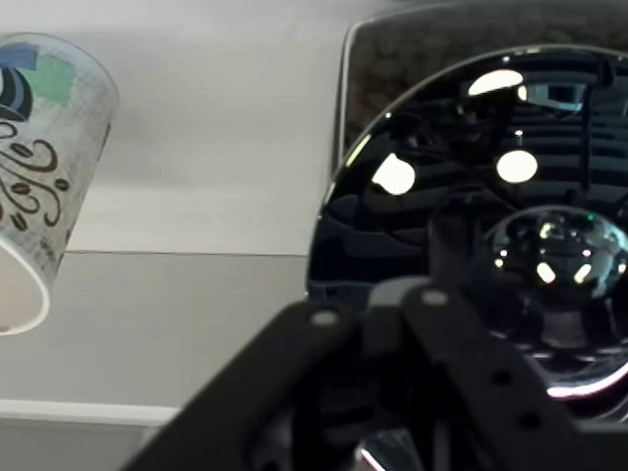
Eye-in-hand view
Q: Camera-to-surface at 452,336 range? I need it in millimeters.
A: About 110 millimetres
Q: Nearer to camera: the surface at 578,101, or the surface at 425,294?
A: The surface at 425,294
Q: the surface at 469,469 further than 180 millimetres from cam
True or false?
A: False
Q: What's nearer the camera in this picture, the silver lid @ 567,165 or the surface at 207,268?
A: The silver lid @ 567,165
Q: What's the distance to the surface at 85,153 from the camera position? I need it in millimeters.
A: About 336 millimetres
